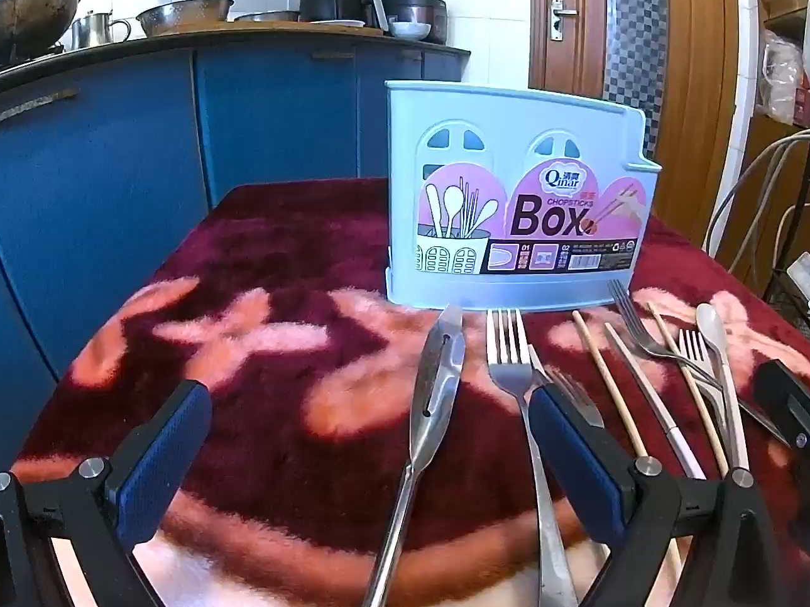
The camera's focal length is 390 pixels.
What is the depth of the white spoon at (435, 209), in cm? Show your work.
Real size ≈ 3.0 cm
Edge pixels: (430, 184), (441, 234)
Size in pixels = √((441 - 430)² + (234 - 184)²) = 51 px
Distance from the camera = focal length · real size / size in pixels = 390 · 3.0 / 51 = 22.9 cm
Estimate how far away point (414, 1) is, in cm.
117.5
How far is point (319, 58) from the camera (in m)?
0.750
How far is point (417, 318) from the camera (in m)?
0.234
